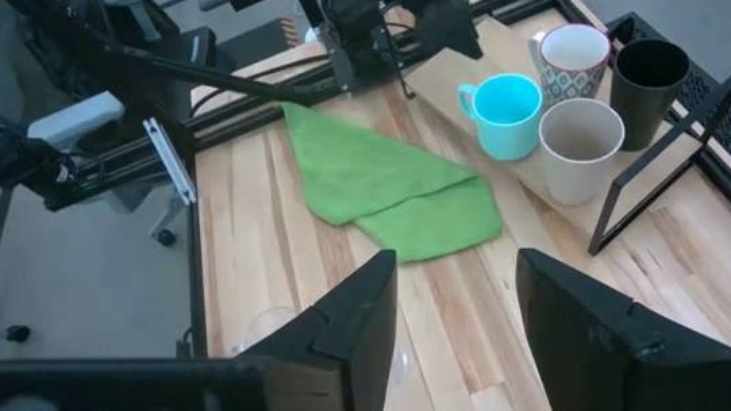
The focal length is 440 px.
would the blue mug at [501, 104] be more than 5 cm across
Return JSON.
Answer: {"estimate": true}
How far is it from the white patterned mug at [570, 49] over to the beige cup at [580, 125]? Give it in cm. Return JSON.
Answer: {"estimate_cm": 12.1}
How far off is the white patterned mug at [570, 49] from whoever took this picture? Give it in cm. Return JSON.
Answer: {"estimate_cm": 56.0}
